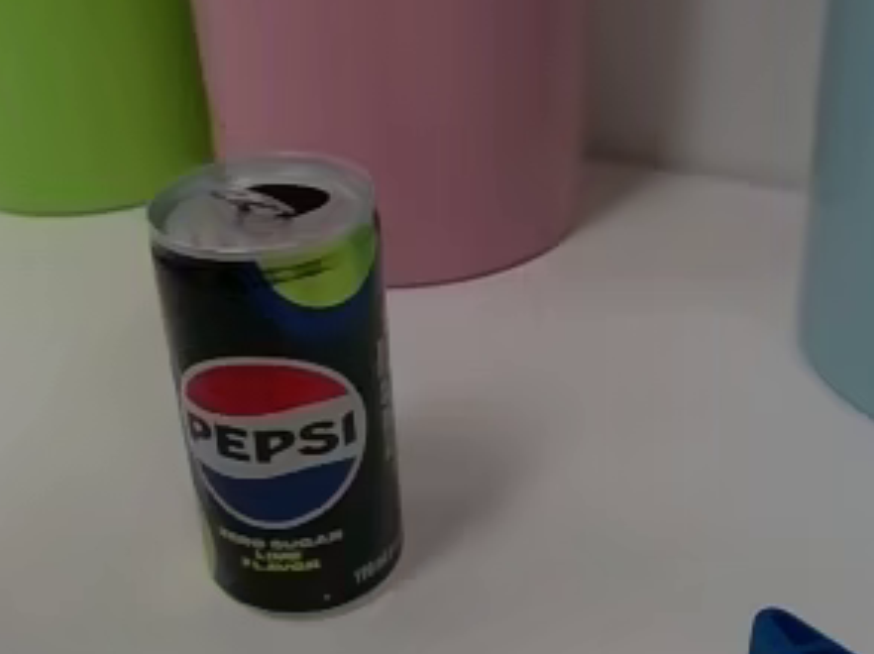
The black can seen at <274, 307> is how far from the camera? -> 24.6 centimeters
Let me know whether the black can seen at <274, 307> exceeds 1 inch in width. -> Yes
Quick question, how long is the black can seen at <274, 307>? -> 11.2 centimeters
